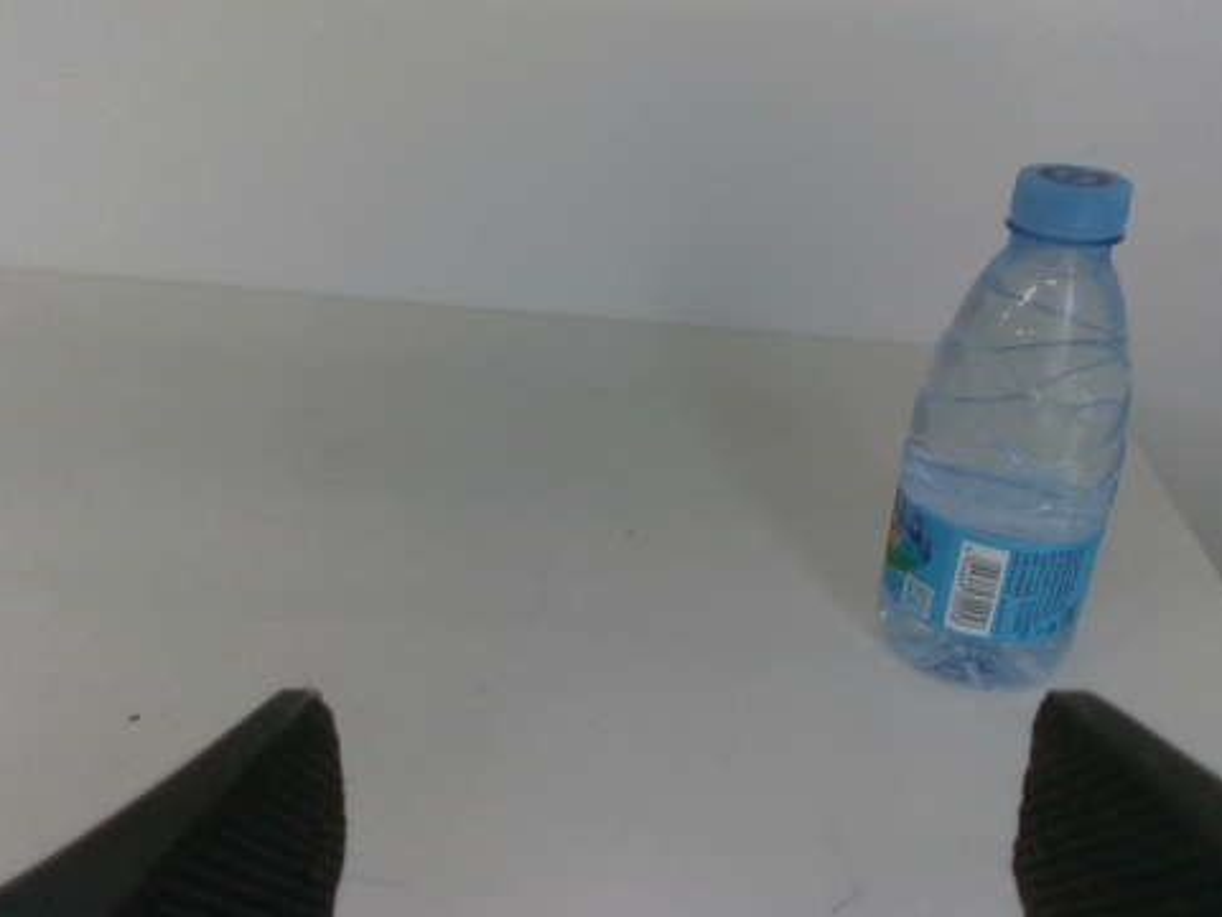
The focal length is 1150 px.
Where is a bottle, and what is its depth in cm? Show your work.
Location: (1017, 444)
Endpoints: (960, 684), (1080, 165)
Size in the image = √((1080 - 960)² + (684 - 165)²) = 533 px
Physical size ≈ 16.9 cm
Depth = focal length × physical size / size in the image = 1150 × 16.9 / 533 = 36.5 cm
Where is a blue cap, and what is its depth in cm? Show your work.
Location: (1073, 199)
Endpoints: (1015, 194), (1125, 213)
Size in the image = √((1125 - 1015)² + (213 - 194)²) = 112 px
Physical size ≈ 3.0 cm
Depth = focal length × physical size / size in the image = 1150 × 3.0 / 112 = 30.8 cm
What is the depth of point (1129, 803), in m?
0.096
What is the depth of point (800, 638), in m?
0.411
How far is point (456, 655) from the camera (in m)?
0.388
